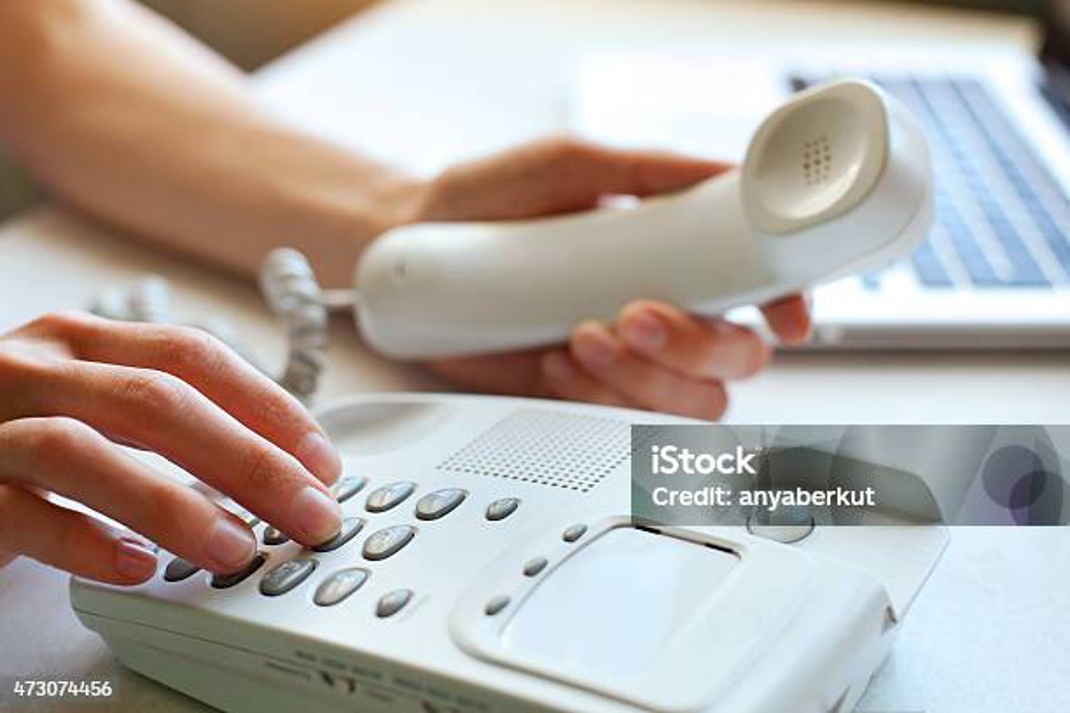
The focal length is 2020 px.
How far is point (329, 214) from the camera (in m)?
0.736
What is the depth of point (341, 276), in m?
0.728
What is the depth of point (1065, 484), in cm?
56.8
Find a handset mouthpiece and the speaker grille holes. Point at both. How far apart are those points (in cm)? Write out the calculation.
Handset mouthpiece: pixel (815, 156), depth ≈ 57.6 cm
Speaker grille holes: pixel (546, 449), depth ≈ 53.8 cm
Difference in the image plane ≈ 11.3 cm
Depth difference = 57.6 - 53.8 = 3.8 cm
Distance = √(difference in the image plane² + depth difference²) = √(11.3² + 3.8²) = 11.9 cm
